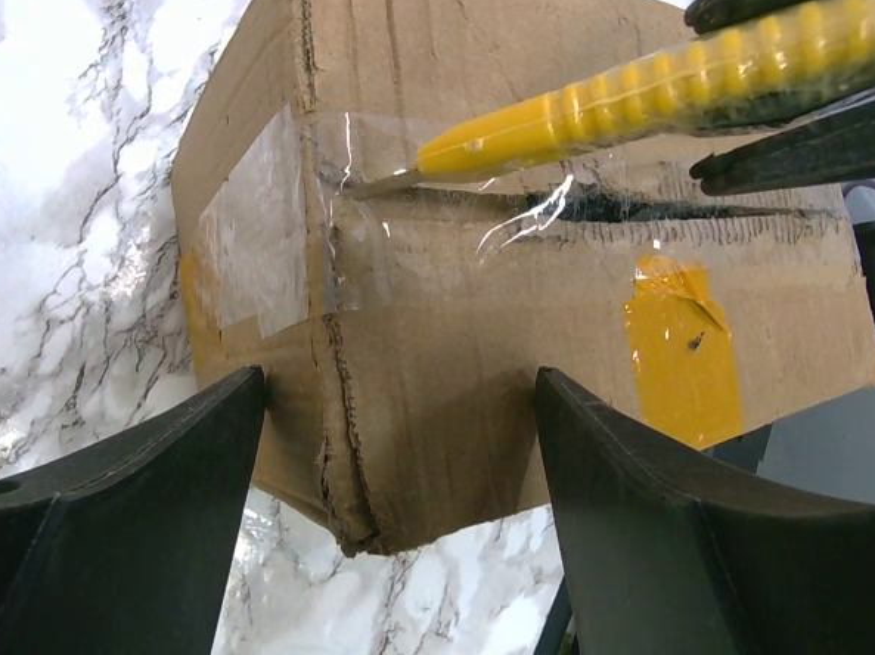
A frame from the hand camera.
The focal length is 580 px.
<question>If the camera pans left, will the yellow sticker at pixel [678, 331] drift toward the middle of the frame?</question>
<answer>No</answer>
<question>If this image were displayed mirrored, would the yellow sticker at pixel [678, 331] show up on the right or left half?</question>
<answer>Left</answer>
